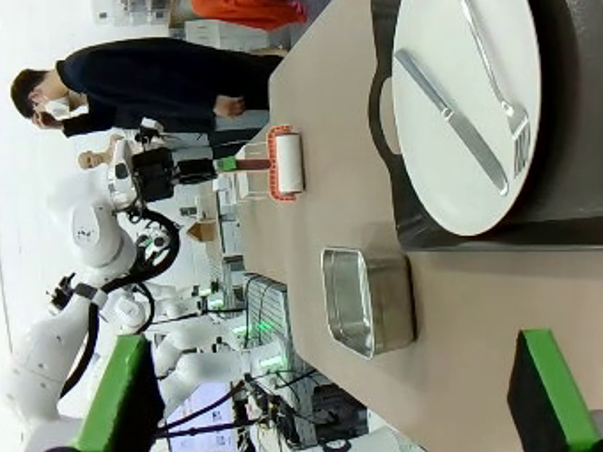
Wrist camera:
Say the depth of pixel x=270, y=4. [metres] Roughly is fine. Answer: 4.03 m.
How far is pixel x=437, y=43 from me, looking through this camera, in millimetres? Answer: 561 mm.
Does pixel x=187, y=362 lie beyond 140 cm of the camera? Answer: Yes.
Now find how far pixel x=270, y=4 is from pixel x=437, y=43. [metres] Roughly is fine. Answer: 3.71 m.
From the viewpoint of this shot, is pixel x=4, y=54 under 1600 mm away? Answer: No.
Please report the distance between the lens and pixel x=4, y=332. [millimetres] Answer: 4104 mm.
